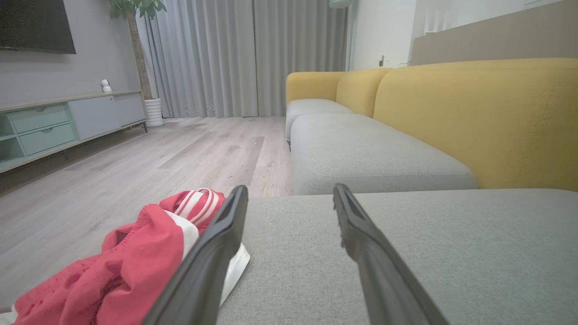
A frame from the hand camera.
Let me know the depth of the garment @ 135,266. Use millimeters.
212
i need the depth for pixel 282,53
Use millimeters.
3447
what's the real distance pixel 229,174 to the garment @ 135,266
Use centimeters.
132.5
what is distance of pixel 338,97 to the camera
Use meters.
2.659
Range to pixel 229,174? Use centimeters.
151.0
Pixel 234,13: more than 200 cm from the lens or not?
yes
